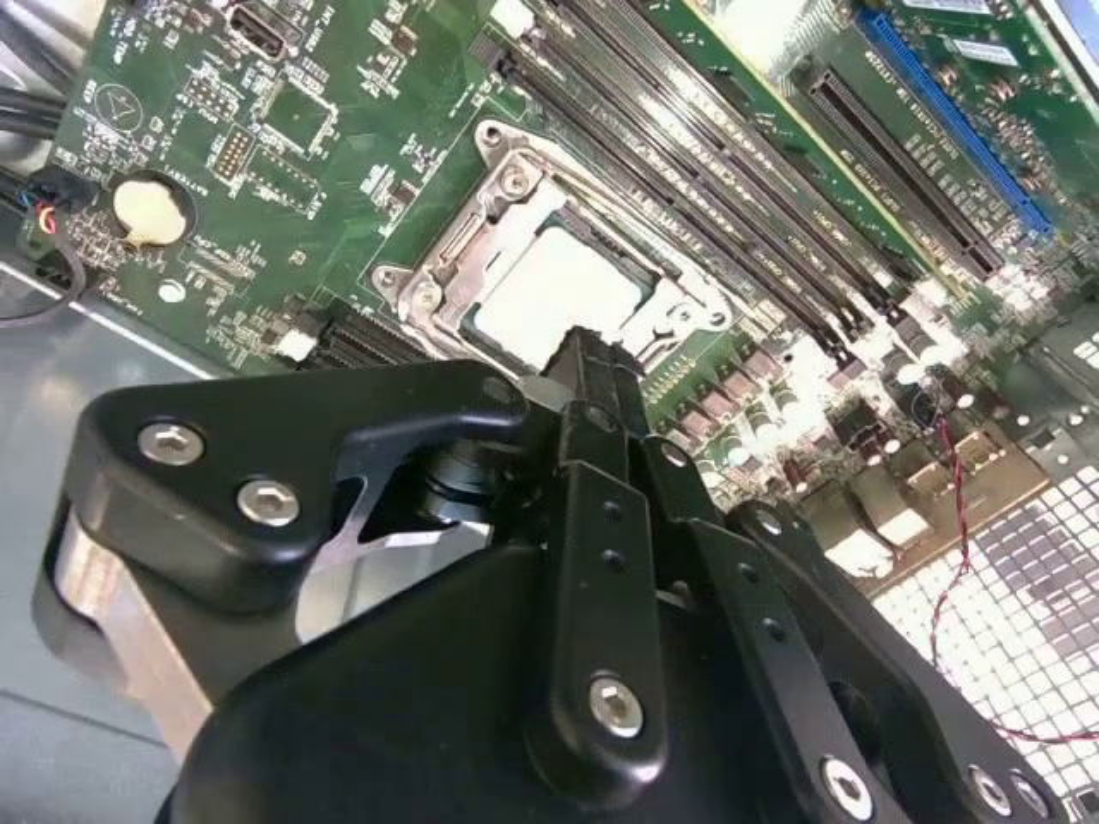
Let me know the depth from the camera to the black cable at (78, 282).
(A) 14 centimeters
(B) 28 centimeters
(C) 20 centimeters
(C) 20 centimeters
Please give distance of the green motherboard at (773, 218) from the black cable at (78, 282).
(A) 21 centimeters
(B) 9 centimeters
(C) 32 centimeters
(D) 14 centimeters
(A) 21 centimeters
